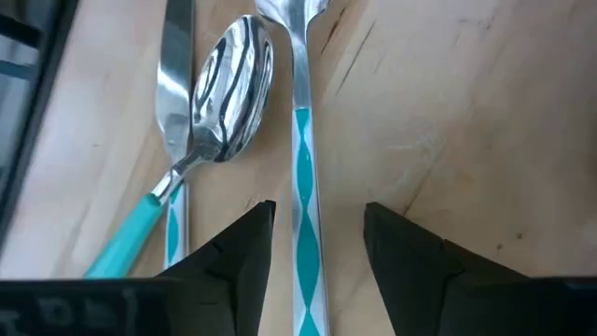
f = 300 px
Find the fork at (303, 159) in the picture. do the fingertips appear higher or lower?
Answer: The fingertips are lower in the picture.
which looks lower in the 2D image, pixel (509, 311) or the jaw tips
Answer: In the 2D image, pixel (509, 311) appears lower than the jaw tips.
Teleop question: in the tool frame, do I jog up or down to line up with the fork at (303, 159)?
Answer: In the tool frame, the vertical direction toward the fork at (303, 159) is up.
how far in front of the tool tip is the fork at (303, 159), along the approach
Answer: The forward distance from the fingertips along the tool axis to the fork at (303, 159) is 6 millimetres.
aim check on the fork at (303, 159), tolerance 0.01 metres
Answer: No
